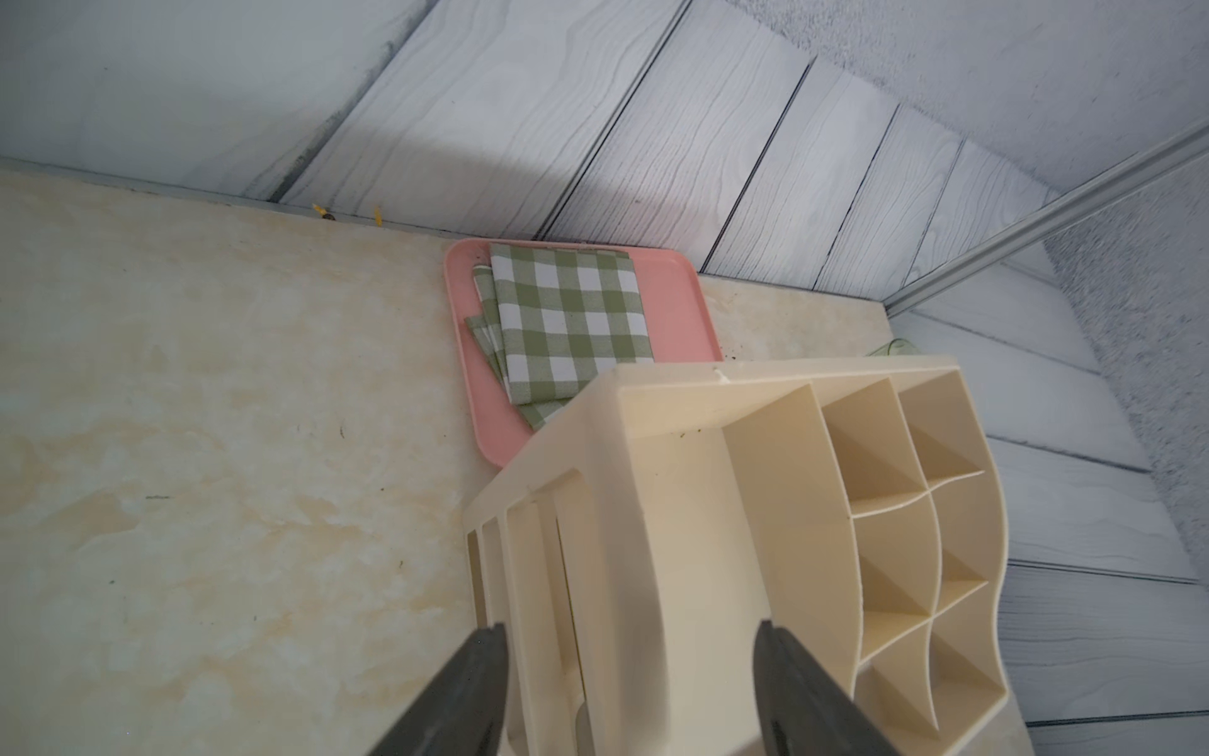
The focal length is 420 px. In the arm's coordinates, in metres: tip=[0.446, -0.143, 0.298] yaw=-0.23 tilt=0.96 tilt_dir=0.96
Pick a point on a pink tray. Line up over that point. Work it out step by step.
Pink tray: pixel (677, 324)
Where the gripper would land: (602, 634)
Gap right in the picture ≈ 0.220 m
Gap up in the picture ≈ 0.285 m
Picture right, in the arm's axes = (cos(yaw), sin(yaw)) = (cos(-0.23), sin(-0.23)) = (0.974, -0.228)
Picture up, in the arm's axes = (-sin(yaw), cos(yaw)) = (0.228, 0.974)
Move = gap right × picture right + gap up × picture up = 0.220 × (0.974, -0.228) + 0.285 × (0.228, 0.974) = (0.279, 0.227) m
Target = tip + move = (0.446, -0.143) + (0.279, 0.227) = (0.725, 0.084) m
Distance to move = √(0.279² + 0.227²) = 0.360 m
Lined up before moving (within 0.02 m)? 0.360 ≥ 0.02, so no
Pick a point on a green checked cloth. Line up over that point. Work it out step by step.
Green checked cloth: pixel (573, 321)
Where the gripper would land: (602, 634)
Gap right in the picture ≈ 0.080 m (measured parallel to the ground, though from here the point appears left of the landing spot)
Gap up in the picture ≈ 0.241 m
Picture right, in the arm's axes = (cos(yaw), sin(yaw)) = (cos(-0.23), sin(-0.23)) = (0.974, -0.228)
Picture up, in the arm's axes = (-sin(yaw), cos(yaw)) = (0.228, 0.974)
Move = gap right × picture right + gap up × picture up = 0.080 × (0.974, -0.228) + 0.241 × (0.228, 0.974) = (0.133, 0.216) m
Target = tip + move = (0.446, -0.143) + (0.133, 0.216) = (0.579, 0.073) m
Distance to move = √(0.133² + 0.216²) = 0.254 m
Lined up before moving (within 0.02 m)? 0.254 ≥ 0.02, so no
